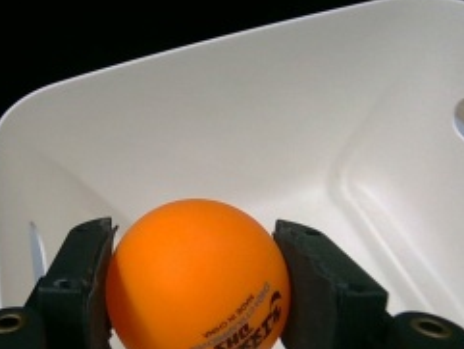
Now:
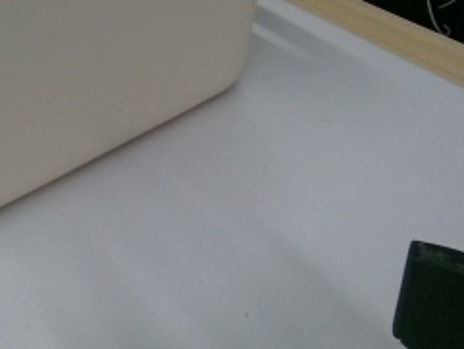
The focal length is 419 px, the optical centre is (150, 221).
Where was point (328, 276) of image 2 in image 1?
out of view
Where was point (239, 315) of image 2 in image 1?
out of view
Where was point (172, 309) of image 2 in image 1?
out of view
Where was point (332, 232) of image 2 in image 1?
out of view
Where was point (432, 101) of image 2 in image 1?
out of view
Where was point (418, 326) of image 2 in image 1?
on the gripper
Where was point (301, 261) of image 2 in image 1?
out of view
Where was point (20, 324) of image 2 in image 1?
out of view
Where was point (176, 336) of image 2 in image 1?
out of view
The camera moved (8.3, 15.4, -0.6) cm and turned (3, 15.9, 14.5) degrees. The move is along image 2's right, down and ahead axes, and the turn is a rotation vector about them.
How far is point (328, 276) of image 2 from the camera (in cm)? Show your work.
Match in image 1: out of view, so can't triangulate
Depth by eye ≈ 20.7 cm
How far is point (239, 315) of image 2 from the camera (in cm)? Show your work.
Match in image 1: out of view, so can't triangulate
Depth by eye ≈ 19.7 cm
